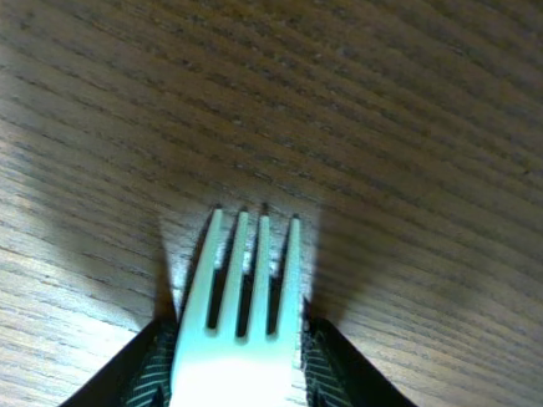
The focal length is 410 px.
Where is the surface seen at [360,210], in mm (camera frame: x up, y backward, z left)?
(-1, -84, -18)

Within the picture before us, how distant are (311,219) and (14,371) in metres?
0.09

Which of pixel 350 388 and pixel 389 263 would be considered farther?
pixel 389 263

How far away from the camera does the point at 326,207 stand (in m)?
0.08

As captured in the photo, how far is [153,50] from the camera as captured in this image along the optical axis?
66 millimetres

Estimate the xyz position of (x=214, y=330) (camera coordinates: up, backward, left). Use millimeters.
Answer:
(-27, -87, 12)

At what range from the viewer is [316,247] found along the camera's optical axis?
0.285 feet

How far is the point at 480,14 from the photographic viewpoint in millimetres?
68

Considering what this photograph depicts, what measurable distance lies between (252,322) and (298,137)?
40mm

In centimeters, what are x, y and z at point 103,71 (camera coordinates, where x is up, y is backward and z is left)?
(2.3, -6.7, 2.9)

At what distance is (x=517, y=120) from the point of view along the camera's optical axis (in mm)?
77

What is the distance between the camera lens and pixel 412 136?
3.04 inches

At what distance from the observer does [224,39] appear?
0.07 metres

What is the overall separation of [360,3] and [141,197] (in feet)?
0.17

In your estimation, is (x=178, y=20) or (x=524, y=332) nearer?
(x=178, y=20)

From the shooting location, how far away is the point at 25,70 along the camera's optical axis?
0.07 meters

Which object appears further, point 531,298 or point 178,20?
point 531,298

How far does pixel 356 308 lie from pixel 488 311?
0.03 meters

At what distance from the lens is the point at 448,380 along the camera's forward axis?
0.11 m

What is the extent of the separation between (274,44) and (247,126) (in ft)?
0.05

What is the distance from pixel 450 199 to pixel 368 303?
0.03 meters
